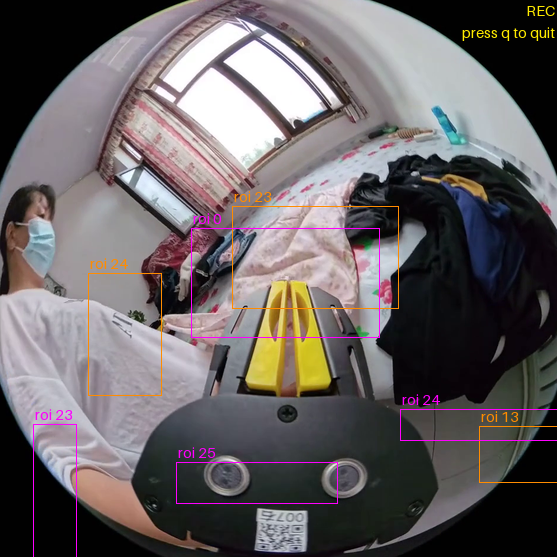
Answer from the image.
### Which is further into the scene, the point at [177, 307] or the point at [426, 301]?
The point at [177, 307]

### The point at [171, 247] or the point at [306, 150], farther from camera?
The point at [171, 247]

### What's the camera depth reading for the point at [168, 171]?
Around 5.3 ft

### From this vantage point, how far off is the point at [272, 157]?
Around 5.1 ft

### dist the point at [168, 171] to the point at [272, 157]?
Around 4.5 ft

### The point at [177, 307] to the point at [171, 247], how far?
Around 3.2 ft

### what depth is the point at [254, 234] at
Around 4.0 ft

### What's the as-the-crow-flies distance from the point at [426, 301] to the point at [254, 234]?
Around 3.8 ft

